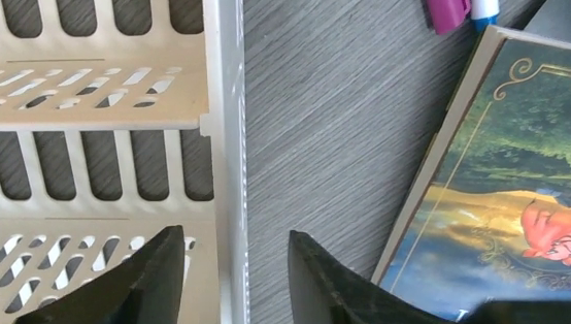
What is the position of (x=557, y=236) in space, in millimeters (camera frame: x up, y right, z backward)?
(-34, 123, -214)

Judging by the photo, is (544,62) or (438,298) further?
(438,298)

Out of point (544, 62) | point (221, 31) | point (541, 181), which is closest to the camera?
point (221, 31)

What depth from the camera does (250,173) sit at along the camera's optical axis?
0.719 ft

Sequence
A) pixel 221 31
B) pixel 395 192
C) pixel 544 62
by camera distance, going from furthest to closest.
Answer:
pixel 395 192 → pixel 544 62 → pixel 221 31

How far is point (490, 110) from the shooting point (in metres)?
0.18

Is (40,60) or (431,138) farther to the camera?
(431,138)

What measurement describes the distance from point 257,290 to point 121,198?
0.09m

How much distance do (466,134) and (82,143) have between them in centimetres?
17.0

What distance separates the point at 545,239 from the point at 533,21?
0.321 ft

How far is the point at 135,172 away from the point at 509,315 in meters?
0.20

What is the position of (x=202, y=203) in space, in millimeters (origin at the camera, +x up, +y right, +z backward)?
(-21, -42, -221)

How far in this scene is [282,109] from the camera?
20.7 cm

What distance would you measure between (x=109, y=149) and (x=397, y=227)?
14.6 cm

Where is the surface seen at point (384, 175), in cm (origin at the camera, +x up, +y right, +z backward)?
(-0.7, 4.8, -22.2)

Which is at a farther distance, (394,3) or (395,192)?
(395,192)

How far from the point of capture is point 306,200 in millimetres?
226

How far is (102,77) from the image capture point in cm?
16.2

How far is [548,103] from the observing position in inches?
7.17

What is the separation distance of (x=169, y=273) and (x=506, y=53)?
14.0 centimetres

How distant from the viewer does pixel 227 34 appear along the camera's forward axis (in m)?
0.11

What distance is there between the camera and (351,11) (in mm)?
191

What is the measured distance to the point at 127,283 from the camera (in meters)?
0.09
